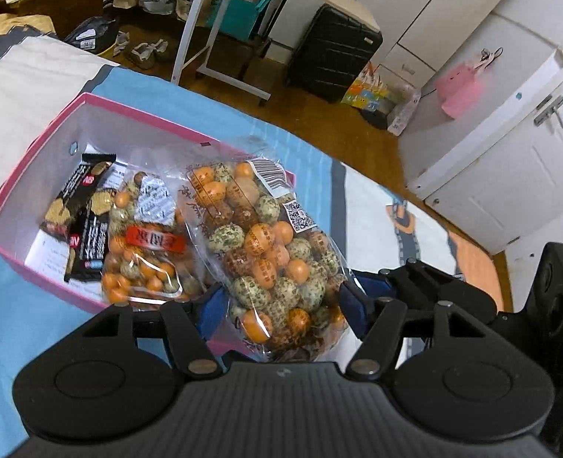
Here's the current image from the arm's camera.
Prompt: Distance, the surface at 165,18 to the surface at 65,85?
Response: 1.317 meters

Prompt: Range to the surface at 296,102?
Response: 1.349 meters

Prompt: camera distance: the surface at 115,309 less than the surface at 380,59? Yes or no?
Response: yes

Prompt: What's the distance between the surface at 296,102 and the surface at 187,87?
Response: 0.575 meters

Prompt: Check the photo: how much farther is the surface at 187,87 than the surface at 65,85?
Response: 0.719 meters

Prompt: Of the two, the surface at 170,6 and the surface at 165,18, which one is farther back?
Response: the surface at 165,18

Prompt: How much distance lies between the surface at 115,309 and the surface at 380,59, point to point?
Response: 1.797 meters

